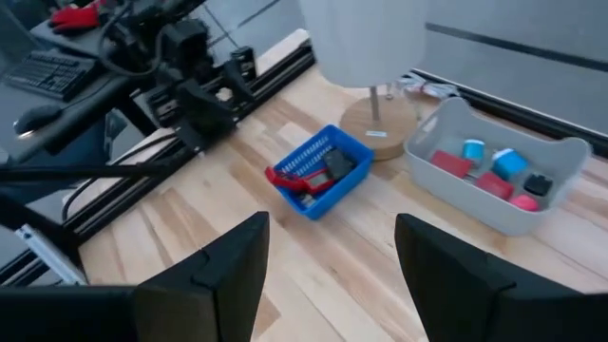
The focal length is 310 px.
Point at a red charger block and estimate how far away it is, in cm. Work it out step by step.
Pixel: (450, 162)
Opposite edges: (434, 153), (468, 170)
Span in pixels = sqrt((468 - 434)**2 + (170 - 153)**2) = 38 px
True span ~ 5.8 cm
Depth = focal length * true span / span in pixels = 310 * 5.8 / 38 = 47.3 cm
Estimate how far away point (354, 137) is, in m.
0.559
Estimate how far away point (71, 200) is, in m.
0.707
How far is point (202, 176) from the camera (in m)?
0.652
